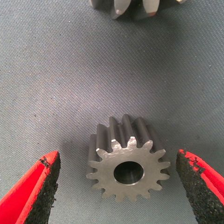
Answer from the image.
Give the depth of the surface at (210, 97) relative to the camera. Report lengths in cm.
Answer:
About 10.4 centimetres.
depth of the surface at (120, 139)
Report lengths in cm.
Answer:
About 8.8 centimetres.
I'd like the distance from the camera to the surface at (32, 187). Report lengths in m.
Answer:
About 0.067 metres.
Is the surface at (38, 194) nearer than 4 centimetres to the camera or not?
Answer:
Nope.
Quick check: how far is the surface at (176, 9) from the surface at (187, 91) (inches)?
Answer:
About 1.7 inches.
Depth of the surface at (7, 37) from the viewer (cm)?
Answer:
About 8.5 centimetres.
